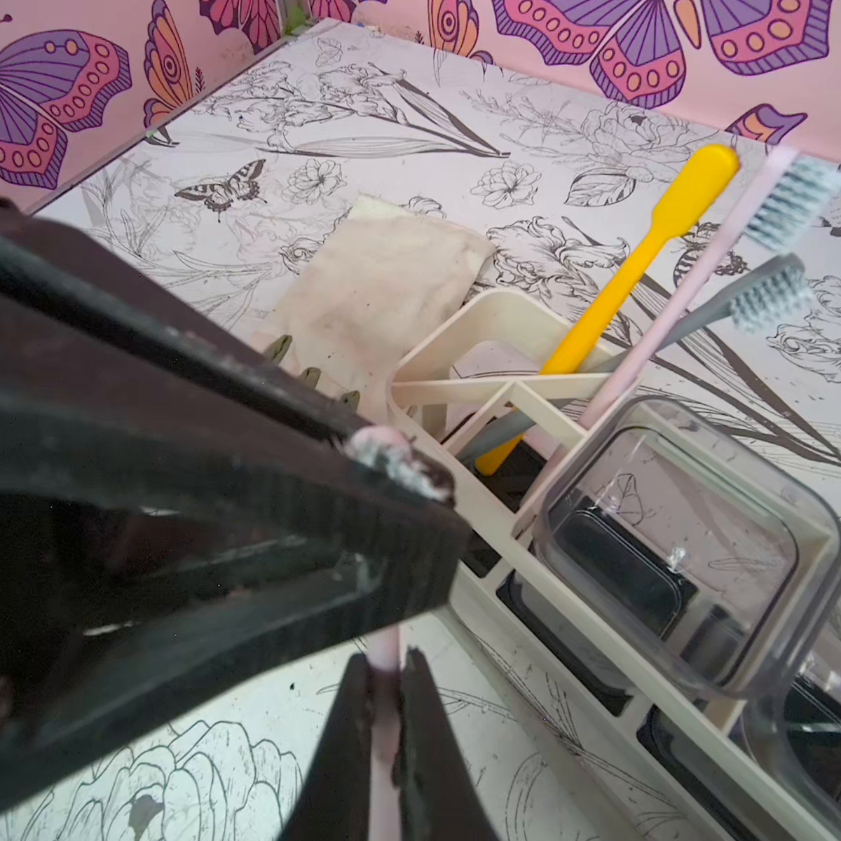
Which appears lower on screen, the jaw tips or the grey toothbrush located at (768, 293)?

the jaw tips

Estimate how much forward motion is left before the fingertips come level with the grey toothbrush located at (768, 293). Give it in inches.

3.3

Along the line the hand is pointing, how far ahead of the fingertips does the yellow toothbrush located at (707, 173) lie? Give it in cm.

8.8

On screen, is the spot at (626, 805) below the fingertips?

yes

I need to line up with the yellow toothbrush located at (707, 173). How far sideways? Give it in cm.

right 9.1

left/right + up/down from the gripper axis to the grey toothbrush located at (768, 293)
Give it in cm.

right 11.6; up 5.4

